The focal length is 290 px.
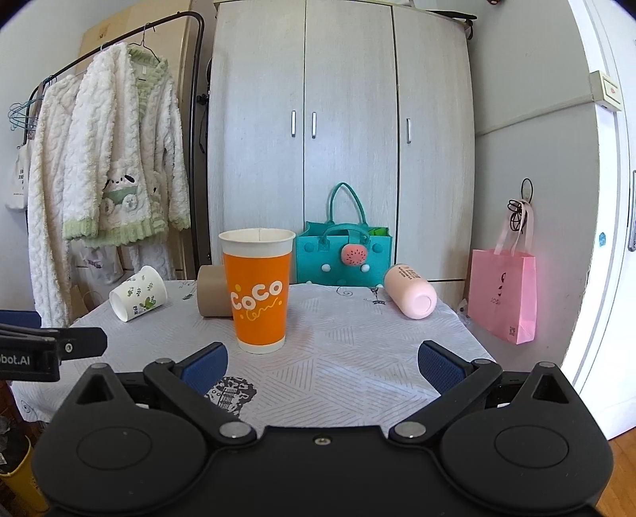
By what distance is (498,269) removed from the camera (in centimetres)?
83.0

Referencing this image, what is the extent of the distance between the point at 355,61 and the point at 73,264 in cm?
161.7

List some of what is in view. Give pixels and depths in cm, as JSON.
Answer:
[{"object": "teal bag", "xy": [343, 254], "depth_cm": 85.8}, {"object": "pink bottle", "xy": [410, 291], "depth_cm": 40.7}, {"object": "pink paper bag", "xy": [501, 294], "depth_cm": 80.1}, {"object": "white leaf-print cup", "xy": [138, 294], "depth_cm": 37.8}, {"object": "brown tumbler", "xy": [212, 291], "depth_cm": 37.9}]

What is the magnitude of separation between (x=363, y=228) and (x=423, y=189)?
0.32 m

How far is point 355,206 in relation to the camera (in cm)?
102.8

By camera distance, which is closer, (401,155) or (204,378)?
(204,378)

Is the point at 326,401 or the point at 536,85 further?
the point at 536,85

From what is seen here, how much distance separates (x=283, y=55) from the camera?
853 millimetres

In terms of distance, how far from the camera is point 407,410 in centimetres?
23.9

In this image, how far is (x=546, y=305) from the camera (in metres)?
0.65

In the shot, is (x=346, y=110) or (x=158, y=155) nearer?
(x=158, y=155)

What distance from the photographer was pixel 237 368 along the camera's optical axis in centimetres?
29.2

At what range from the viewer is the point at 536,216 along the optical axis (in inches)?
27.76

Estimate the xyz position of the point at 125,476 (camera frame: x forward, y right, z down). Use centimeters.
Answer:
(3.6, -3.5, 3.6)

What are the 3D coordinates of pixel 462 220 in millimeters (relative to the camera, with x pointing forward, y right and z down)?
(1091, 577, -234)

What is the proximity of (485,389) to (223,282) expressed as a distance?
361 millimetres

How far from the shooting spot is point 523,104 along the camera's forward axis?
2.215ft

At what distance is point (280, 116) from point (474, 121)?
2.654ft
